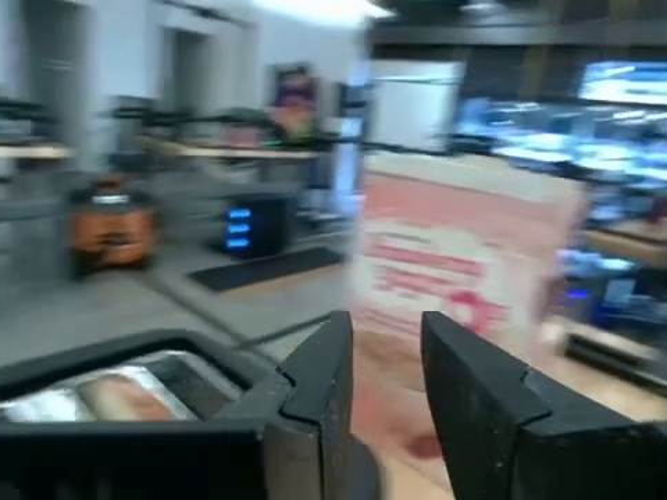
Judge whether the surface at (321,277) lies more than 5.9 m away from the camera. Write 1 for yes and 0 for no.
0
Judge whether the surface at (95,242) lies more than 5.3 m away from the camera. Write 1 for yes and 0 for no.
0
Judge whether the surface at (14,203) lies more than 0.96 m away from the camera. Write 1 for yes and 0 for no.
1
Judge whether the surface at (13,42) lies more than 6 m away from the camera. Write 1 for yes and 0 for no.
0
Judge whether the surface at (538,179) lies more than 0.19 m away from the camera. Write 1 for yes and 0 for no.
1
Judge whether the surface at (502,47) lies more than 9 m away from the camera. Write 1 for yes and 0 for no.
0
